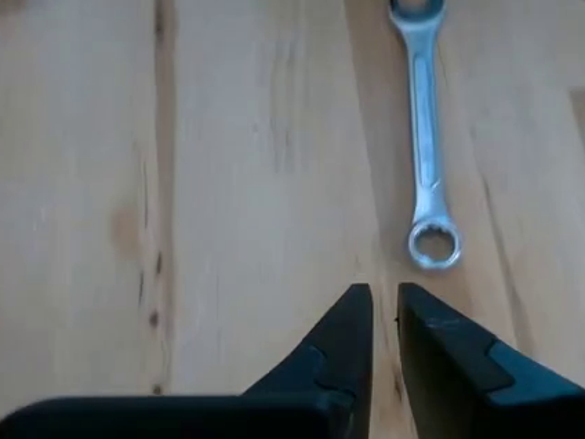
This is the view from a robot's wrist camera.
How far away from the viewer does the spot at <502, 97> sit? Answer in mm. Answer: Close to 179mm.
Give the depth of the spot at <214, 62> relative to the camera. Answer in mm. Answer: It's 203mm away.
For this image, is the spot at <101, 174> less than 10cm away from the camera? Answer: No.
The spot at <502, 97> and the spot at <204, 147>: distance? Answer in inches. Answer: About 5.0in apart.
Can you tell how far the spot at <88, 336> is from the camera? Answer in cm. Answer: Looks like 18.0cm.
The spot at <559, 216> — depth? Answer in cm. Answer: I'd say 16.3cm.
